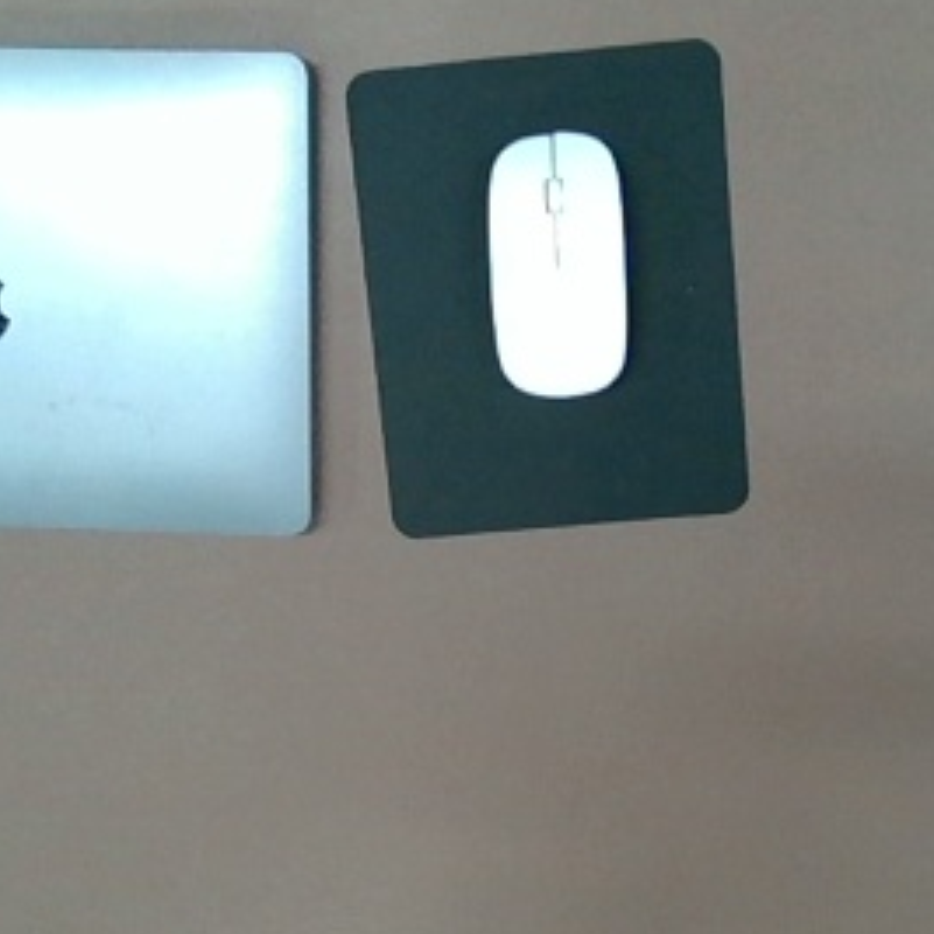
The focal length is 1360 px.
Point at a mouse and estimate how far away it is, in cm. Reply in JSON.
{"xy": [550, 183], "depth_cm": 58.6}
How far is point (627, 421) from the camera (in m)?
0.616
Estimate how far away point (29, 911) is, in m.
0.666
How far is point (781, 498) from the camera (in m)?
0.621
